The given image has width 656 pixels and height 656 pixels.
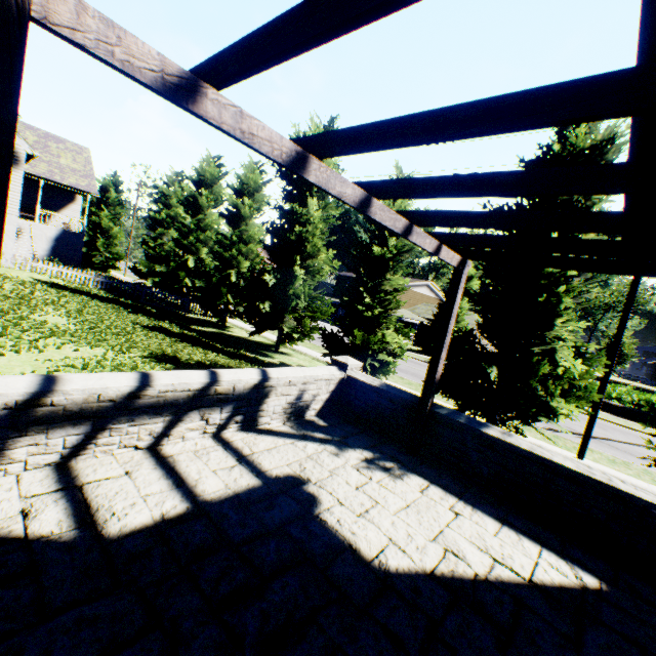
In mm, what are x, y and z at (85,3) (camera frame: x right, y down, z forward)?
(-971, -1300, 1314)

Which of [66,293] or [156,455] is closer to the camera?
[156,455]

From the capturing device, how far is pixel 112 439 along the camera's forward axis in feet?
11.0

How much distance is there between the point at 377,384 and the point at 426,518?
7.78ft

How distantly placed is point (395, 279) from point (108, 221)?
3938 cm

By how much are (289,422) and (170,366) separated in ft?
15.8

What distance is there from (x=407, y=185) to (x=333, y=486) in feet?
10.6

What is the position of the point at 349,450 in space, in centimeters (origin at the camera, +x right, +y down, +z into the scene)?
(30, 176, 471)

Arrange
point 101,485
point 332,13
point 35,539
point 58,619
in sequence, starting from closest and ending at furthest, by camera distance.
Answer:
point 332,13 < point 58,619 < point 35,539 < point 101,485

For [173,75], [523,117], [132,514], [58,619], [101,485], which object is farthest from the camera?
[101,485]

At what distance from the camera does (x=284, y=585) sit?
237 centimetres

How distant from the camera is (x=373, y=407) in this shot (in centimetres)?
566

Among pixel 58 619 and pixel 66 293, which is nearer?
pixel 58 619

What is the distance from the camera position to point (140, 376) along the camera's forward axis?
11.5 feet

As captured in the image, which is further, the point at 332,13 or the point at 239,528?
the point at 239,528

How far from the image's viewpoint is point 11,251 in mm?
17531

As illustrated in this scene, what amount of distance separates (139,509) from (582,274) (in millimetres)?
11735

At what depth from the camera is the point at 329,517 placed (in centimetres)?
321

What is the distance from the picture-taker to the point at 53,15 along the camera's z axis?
1260 millimetres

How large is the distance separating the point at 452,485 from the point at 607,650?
2.01 m

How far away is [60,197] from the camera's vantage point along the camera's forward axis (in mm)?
27875

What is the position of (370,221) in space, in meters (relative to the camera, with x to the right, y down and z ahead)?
(1.71, -4.26, 13.18)

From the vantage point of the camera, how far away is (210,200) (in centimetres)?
2325
